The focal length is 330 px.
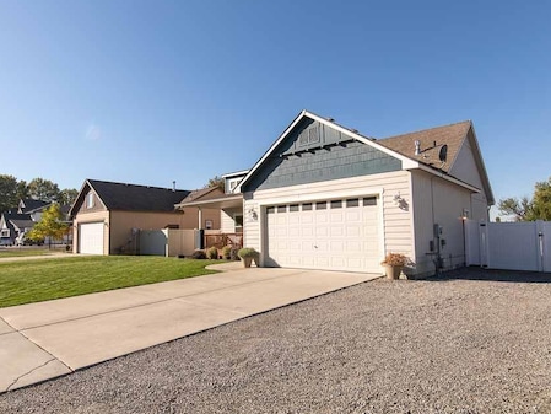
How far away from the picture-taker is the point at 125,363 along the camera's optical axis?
405 centimetres

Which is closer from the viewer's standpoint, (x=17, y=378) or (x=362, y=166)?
(x=17, y=378)

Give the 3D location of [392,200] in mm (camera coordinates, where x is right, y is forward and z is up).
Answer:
(3671, 10826, 178)

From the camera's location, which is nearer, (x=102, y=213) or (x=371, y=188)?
(x=371, y=188)

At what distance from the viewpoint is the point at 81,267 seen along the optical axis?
48.9 feet

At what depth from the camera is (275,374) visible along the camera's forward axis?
146 inches

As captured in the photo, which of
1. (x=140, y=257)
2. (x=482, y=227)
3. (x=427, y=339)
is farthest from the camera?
(x=140, y=257)

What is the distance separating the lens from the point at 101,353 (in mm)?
4345

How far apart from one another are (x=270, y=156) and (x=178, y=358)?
10612 mm

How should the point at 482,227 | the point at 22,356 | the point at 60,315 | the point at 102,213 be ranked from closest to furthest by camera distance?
the point at 22,356
the point at 60,315
the point at 482,227
the point at 102,213

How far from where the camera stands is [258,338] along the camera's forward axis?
498cm

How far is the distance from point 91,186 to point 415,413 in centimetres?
2784

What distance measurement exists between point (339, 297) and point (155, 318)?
4.17 meters

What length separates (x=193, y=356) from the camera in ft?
14.0

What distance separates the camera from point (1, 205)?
60.2 m

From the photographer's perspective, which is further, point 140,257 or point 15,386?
point 140,257

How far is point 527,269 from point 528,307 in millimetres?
7347

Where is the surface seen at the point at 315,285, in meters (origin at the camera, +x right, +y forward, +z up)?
(1.11, 9.36, -2.22)

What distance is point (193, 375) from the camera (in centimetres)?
369

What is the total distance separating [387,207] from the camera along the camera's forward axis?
10.9 metres

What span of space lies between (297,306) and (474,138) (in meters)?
15.5

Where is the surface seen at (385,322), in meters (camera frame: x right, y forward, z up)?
(1.90, 5.84, -2.01)

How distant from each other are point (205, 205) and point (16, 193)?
63193 millimetres
